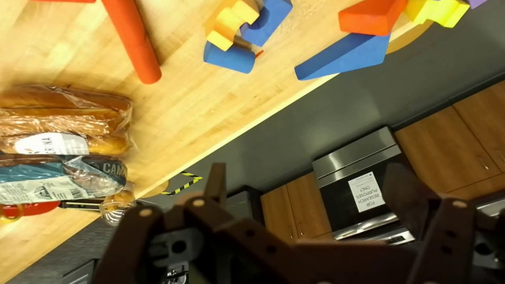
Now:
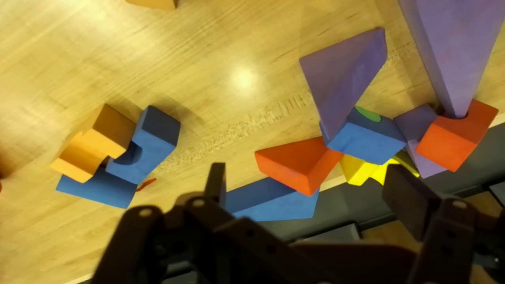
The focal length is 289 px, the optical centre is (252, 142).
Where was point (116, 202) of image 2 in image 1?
[243, 68]
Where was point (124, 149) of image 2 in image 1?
[257, 14]
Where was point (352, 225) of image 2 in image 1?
[385, 128]
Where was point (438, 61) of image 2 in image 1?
out of view
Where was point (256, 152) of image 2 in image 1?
[339, 12]
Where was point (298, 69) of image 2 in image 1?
out of view
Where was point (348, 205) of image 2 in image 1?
[379, 109]
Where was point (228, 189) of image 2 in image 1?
[314, 53]
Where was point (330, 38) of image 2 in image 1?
out of view
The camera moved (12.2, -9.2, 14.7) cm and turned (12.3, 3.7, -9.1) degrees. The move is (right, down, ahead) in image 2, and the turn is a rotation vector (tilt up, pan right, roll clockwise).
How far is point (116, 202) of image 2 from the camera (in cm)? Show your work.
Same point in image 1: (243, 68)
Lens distortion: small
Without the rotation = (243, 68) rotated by (-12.3, -3.7, 9.1) degrees = (232, 129)
Parallax in x = 232 − 116 = 116 px
Pixels from centre = 232 − 252 = -20 px
Depth = (focal length × move right − pixels from centre × move ahead) / parallax = (289 × 12.2 − (-20) × 14.7) / 116 = (3525.8 − (-294)) / 116 = 3819.8 / 116 = 32.9 cm
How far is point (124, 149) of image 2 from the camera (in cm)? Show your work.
Same point in image 1: (257, 14)
Lens distortion: small
Without the rotation = (257, 14) rotated by (-12.3, -3.7, 9.1) degrees = (253, 83)
Parallax in x = 253 − 124 = 129 px
Pixels from centre = 253 − 252 = 1 px
Depth = (focal length × move right − pixels from centre × move ahead) / parallax = (289 × 12.2 − 1 × 14.7) / 129 = (3525.8 − 14.7) / 129 = 3511.1 / 129 = 27.2 cm
